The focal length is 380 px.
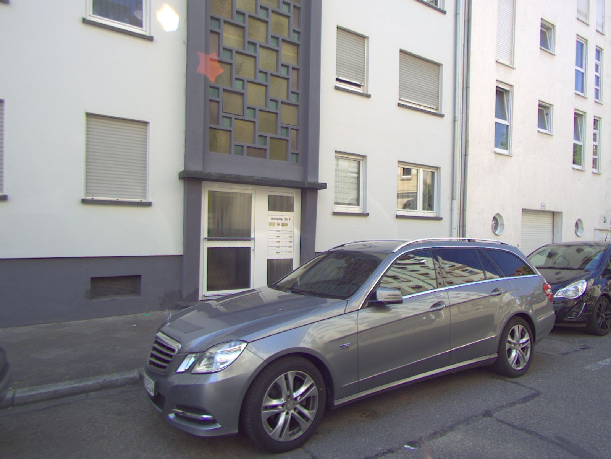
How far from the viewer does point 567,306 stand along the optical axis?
19.3 feet

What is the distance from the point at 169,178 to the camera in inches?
271

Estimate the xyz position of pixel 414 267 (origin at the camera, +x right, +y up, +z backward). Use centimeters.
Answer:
(114, -38, -392)

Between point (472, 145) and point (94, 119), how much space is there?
33.1 ft

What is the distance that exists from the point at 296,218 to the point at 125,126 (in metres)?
3.71

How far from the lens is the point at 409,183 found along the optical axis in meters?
10.7

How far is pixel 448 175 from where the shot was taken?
35.5 ft

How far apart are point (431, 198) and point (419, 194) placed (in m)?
0.52

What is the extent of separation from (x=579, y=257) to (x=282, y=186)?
6749 millimetres

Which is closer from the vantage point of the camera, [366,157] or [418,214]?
[366,157]

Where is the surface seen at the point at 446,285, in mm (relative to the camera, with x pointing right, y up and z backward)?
(1427, -539, -3793)

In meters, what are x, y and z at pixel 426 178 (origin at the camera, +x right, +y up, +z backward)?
(3.59, 1.45, -11.09)

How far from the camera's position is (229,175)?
7088mm

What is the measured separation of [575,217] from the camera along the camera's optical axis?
593 inches

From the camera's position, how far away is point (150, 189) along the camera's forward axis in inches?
263

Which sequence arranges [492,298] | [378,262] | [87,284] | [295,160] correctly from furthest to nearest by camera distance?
[295,160], [87,284], [492,298], [378,262]

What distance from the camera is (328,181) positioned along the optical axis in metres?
8.65

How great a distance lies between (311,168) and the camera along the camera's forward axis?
8182 mm

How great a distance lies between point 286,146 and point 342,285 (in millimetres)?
4149

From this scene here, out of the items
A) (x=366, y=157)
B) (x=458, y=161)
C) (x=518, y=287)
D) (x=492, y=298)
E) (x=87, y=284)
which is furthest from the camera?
(x=458, y=161)

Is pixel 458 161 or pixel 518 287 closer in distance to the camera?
pixel 518 287

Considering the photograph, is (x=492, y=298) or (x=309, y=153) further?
(x=309, y=153)

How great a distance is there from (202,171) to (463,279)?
4757mm
